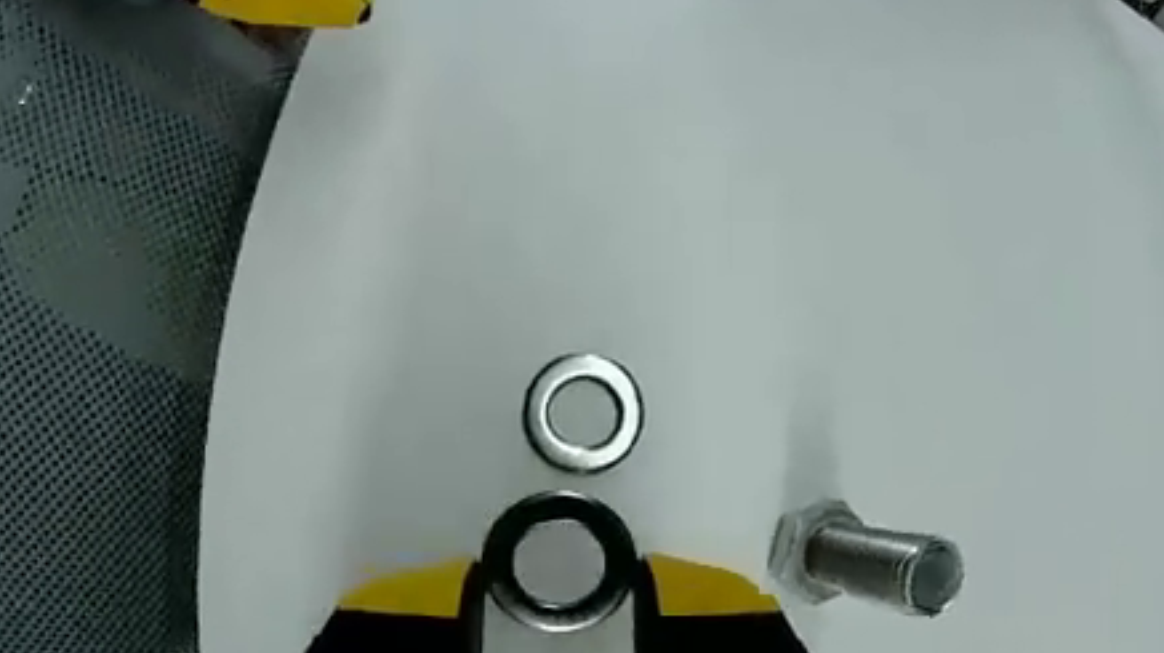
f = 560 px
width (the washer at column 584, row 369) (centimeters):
3.6
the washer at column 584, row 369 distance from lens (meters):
0.176
